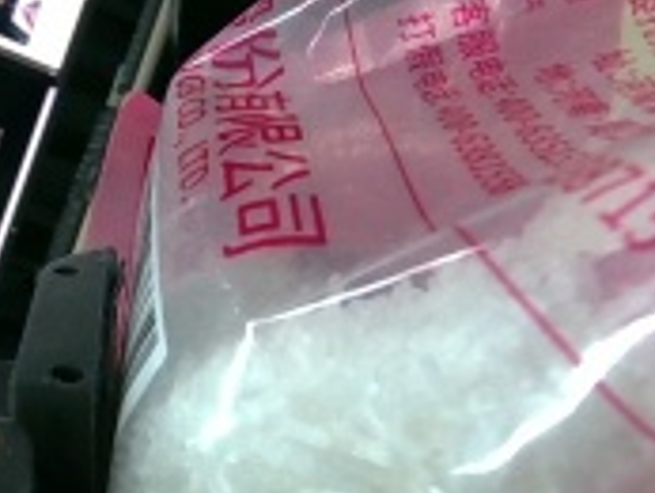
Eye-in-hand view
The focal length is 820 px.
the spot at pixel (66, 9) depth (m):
1.50
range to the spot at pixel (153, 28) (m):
1.19
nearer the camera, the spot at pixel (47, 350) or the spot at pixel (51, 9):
spot at pixel (47, 350)
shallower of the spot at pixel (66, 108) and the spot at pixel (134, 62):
spot at pixel (134, 62)
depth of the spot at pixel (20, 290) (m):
1.53
